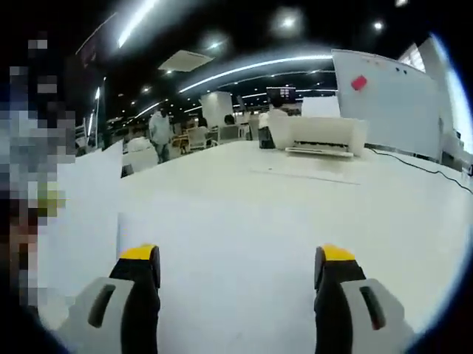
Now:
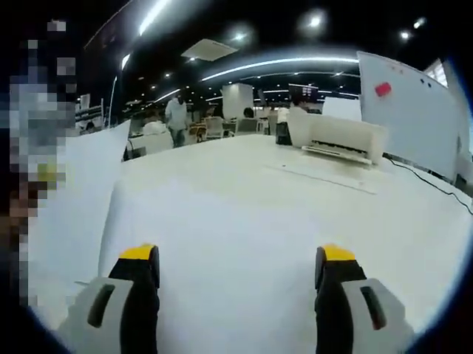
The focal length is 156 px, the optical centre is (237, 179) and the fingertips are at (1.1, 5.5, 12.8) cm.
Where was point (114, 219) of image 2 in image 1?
[119, 236]
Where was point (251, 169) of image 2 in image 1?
[241, 176]
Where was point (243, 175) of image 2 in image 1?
[234, 182]
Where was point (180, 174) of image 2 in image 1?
[175, 186]
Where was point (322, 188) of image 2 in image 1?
[309, 186]
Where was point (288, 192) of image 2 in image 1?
[278, 192]
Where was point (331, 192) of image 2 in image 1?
[318, 189]
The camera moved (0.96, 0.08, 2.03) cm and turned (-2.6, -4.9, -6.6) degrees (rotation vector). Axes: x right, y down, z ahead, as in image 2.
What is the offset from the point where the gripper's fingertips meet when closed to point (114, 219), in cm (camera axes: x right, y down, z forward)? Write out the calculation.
Same point in image 1: (119, 236)
Lens distortion: large, but it has little effect on this depth
Corrected for the turn = (119, 236) rotated by (2.6, 4.9, 6.6) degrees = (135, 213)
Parallax in x = 135 - 114 = 21 px
Pixels from centre = 135 - 237 = -102 px
Depth = (focal length * move right - pixels from centre * move ahead) / parallax = (156 * 0.96 - (-102) * 2.03) / 21 = (149.76 - (-207.06)) / 21 = 356.82 / 21 = 17.0 cm
Right of the camera: about -17.9 cm
Down from the camera: about 5.8 cm
From the fingertips = (right, down, depth) - fingertips = (-17.9, 5.8, 17.0) - (1.1, 5.5, 12.8) = (-19.0, 0.3, 4.2) cm
Between the fingers? no
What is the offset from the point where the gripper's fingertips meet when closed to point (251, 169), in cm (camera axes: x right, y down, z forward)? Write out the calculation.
Same point in image 1: (241, 176)
Lens distortion: small
Corrected for the turn = (241, 176) rotated by (2.6, 4.9, 6.6) degrees = (255, 170)
Parallax in x = 255 - 251 = 4 px, too small to triangulate
Depth: about 35.7 cm
Right of the camera = (x - centre x) * depth / focal length = (251 - 237) * 35.7 / 156 = 3.2 cm
Down from the camera = (y - centre y) * depth / focal length = (169 - 179) * 35.7 / 156 = -2.3 cm
From the fingertips = (right, down, depth) - fingertips = (3.2, -2.3, 35.7) - (1.1, 5.5, 12.8) = (2.1, -7.8, 22.9) cm
Between the fingers? no
